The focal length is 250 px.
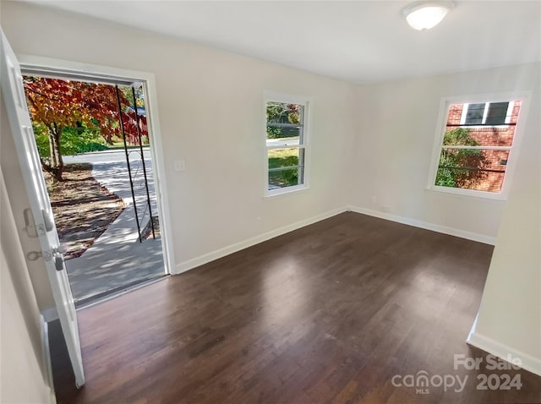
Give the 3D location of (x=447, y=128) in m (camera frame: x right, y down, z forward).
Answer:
(2.76, -1.14, 3.87)

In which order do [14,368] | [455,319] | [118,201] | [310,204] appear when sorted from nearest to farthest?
[14,368] < [455,319] < [310,204] < [118,201]

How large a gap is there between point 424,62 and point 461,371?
331 cm

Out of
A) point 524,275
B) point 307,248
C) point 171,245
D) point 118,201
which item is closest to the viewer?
point 524,275

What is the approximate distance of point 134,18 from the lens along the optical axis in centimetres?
197

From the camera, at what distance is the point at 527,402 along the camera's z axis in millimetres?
1508

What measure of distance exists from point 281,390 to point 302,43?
2.94 meters

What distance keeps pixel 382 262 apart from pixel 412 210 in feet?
5.84

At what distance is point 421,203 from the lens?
4.27m

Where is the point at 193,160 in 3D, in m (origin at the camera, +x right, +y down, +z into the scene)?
(-0.85, -0.46, 2.76)

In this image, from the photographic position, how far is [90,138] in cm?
600

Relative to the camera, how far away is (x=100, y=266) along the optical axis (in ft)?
9.98

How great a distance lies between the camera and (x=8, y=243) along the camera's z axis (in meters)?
1.47

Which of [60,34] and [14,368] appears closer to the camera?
[14,368]

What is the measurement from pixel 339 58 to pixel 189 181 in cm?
229

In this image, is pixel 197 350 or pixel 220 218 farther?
pixel 220 218

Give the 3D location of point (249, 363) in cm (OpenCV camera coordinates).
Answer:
(-15, 113, 175)

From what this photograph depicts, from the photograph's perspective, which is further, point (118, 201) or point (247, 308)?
point (118, 201)

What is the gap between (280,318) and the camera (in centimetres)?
218

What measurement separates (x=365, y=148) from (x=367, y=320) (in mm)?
3512

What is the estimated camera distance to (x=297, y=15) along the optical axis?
190cm

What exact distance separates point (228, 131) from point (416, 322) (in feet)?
8.89

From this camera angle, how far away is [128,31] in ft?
7.03
